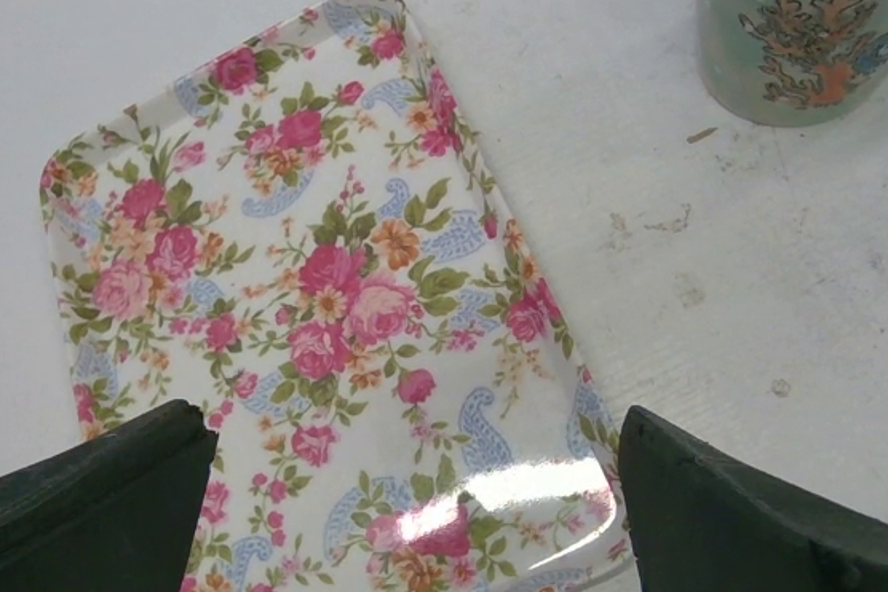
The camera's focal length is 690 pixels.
how much do we shift the wrist sideways to center the fingers on the floral tray @ (305, 291)
A) right by 2.1 inches
B) left by 2.1 inches
B

Please report the distance between the fingertips and the cup @ (813, 13).
A) 1.7 inches
B) 2.7 inches
C) 7.2 inches
D) 4.4 inches
C

remaining gripper advance to the floral tray @ (305, 291)?
A) 5.3 inches
B) 10.4 inches
A

